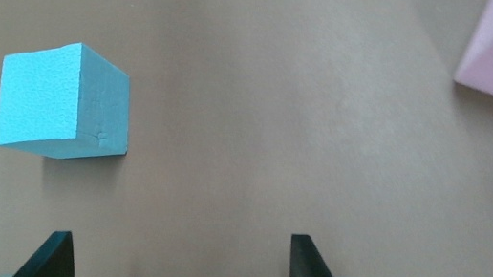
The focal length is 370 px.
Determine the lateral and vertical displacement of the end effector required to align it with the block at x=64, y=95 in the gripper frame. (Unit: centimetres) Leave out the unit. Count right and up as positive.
[-7.4, 6.0]
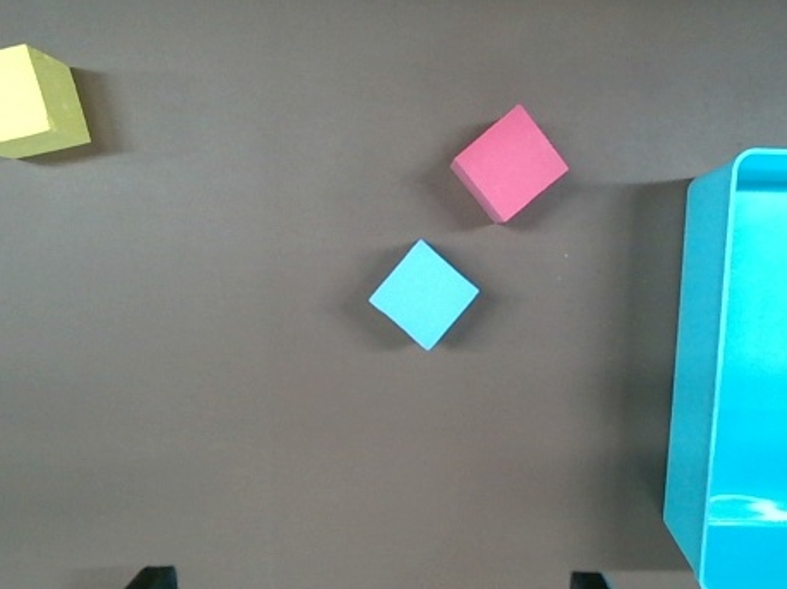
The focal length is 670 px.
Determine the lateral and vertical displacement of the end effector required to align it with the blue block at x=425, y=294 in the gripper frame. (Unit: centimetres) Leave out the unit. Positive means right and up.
[1.5, 5.8]
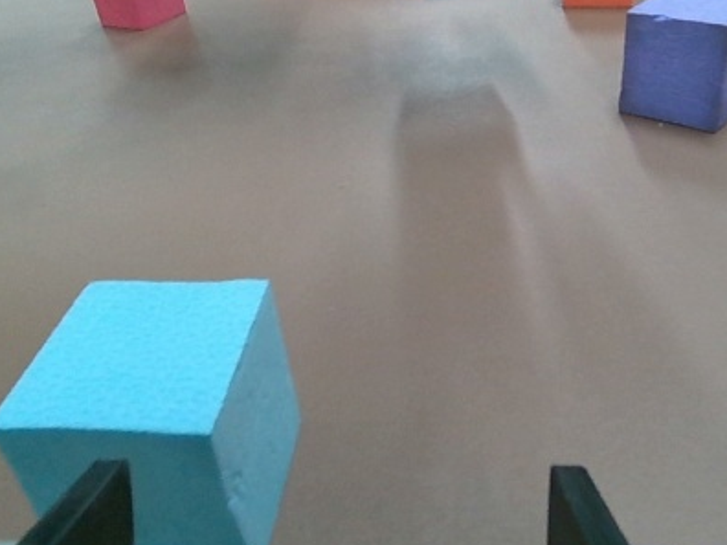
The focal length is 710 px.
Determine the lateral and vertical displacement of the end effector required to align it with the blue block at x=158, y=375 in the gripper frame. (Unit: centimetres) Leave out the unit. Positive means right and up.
[-5.0, 1.7]
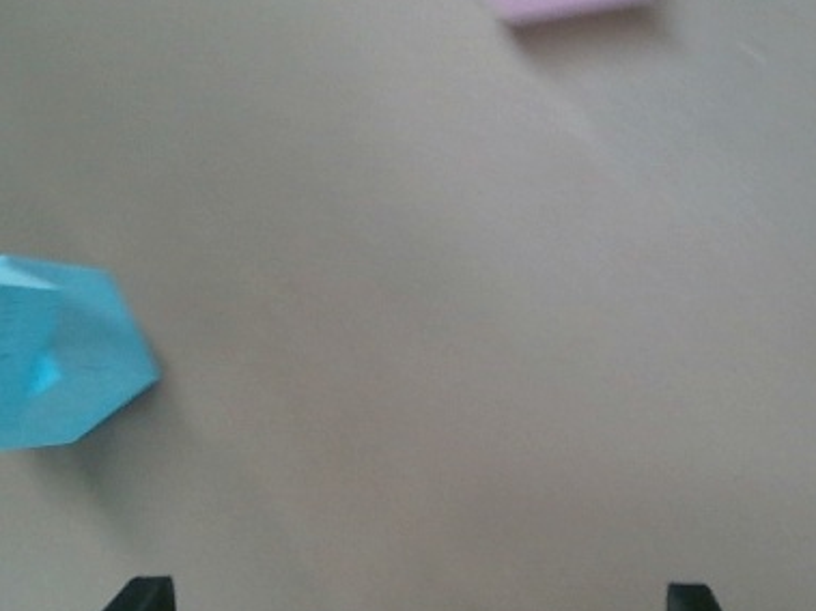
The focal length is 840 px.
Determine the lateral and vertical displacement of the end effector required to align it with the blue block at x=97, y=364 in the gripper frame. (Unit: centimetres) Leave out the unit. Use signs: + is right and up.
[-15.0, 1.0]
